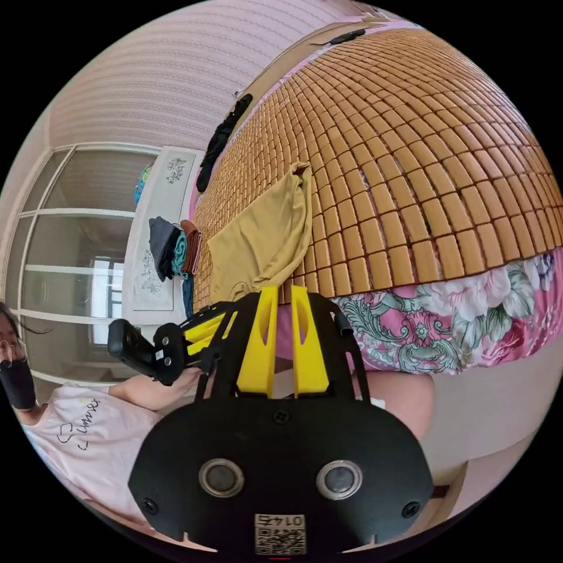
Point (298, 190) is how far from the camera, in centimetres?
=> roughly 25.0 cm
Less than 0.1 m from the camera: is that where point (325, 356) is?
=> yep
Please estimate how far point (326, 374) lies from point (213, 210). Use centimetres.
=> roughly 82.0 cm
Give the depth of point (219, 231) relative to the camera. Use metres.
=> roughly 0.586 m
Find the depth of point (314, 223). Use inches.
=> roughly 9.1 in
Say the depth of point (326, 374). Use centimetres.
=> roughly 6.2 cm
